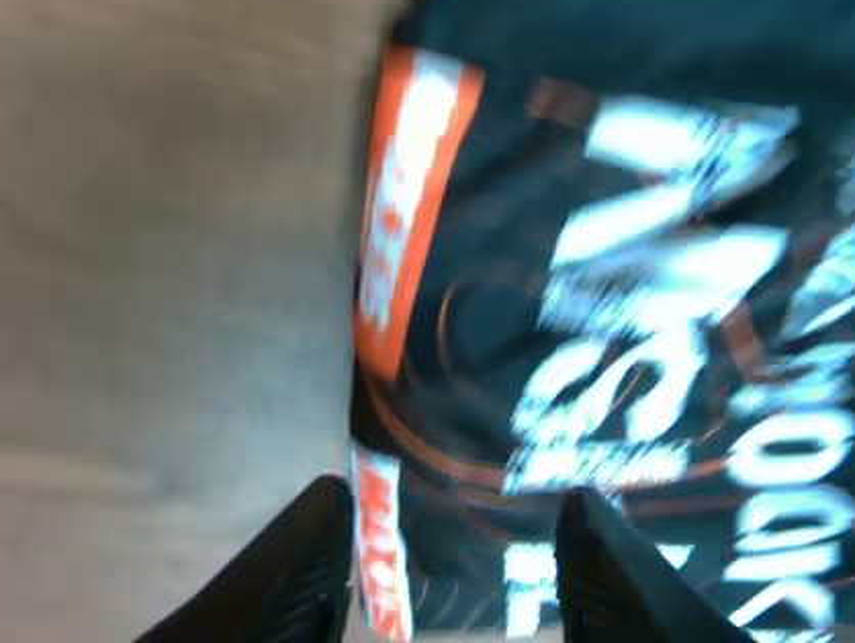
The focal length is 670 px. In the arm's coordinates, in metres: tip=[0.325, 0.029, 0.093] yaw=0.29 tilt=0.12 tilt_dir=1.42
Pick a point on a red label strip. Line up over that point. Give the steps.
Red label strip: pixel (408, 175)
Spot straight below the gripper: (441, 307)
Offset right in the image ≈ -0.008 m
Offset up in the image ≈ 0.034 m
Image right, in the arm's axes = (cos(yaw), sin(yaw)) = (cos(0.29), sin(0.29)) = (0.958, 0.286)
Image up, in the arm's axes = (-sin(yaw), cos(yaw)) = (-0.286, 0.958)
Move = offset right × image right + offset up × image up = -0.008 × (0.958, 0.286) + 0.034 × (-0.286, 0.958) = (-0.017, 0.030) m
Goal = tip + move = (0.325, 0.029) + (-0.017, 0.030) = (0.308, 0.059) m
Distance to move = √((-0.017)² + 0.030²) = 0.034 m
Already lined up (within 0.02 m)? 0.034 ≥ 0.02, so no
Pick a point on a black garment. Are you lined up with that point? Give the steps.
Black garment: pixel (663, 295)
Spot straight below the gripper: (441, 307)
Offset right in the image ≈ 0.058 m
Offset up in the image ≈ 0.002 m
Image right, in the arm's axes = (cos(yaw), sin(yaw)) = (cos(0.29), sin(0.29)) = (0.958, 0.286)
Image up, in the arm's axes = (-sin(yaw), cos(yaw)) = (-0.286, 0.958)
Move = offset right × image right + offset up × image up = 0.058 × (0.958, 0.286) + 0.002 × (-0.286, 0.958) = (0.055, 0.019) m
Goal = tip + move = (0.325, 0.029) + (0.055, 0.019) = (0.380, 0.048) m
Distance to move = √(0.055² + 0.019²) = 0.058 m
Lined up (within 0.02 m)? 0.058 ≥ 0.02, so no
